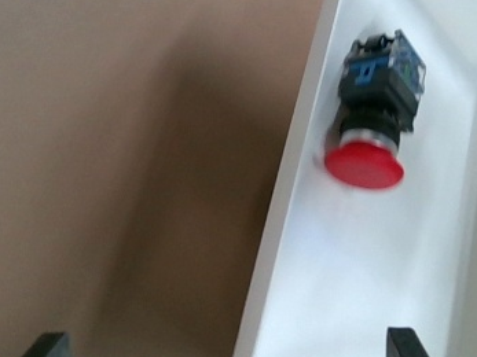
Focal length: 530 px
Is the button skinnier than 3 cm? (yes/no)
No.

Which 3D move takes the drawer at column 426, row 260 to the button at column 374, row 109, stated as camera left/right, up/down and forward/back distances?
Left 4.8 cm, up 9.5 cm, back 6.6 cm.

